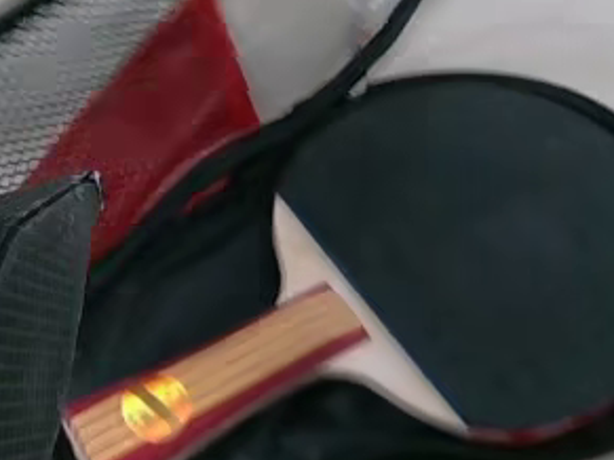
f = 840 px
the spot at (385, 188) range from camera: 33.2 cm.
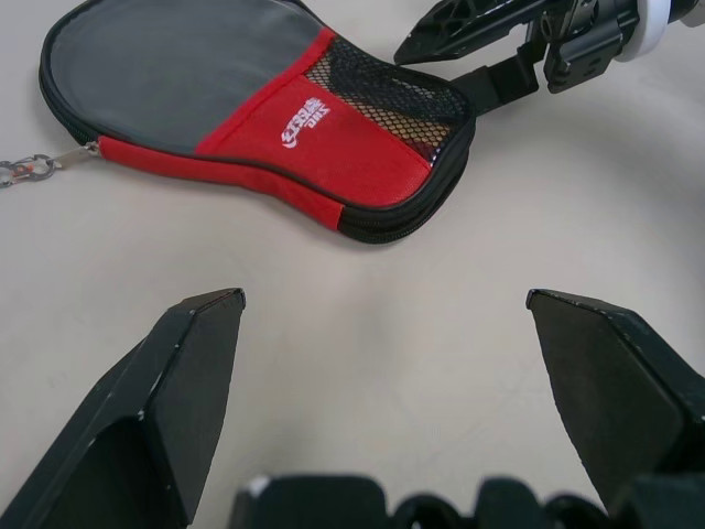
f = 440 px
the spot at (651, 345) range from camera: 6.9 cm.
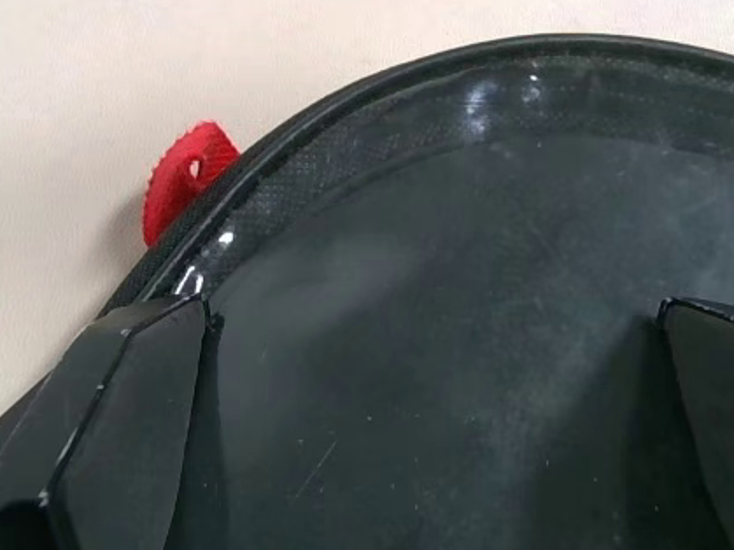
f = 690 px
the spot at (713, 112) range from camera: 12.3 cm.
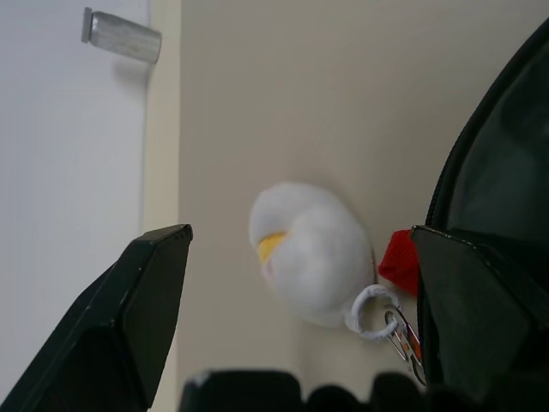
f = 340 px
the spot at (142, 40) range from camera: 62.0 cm.
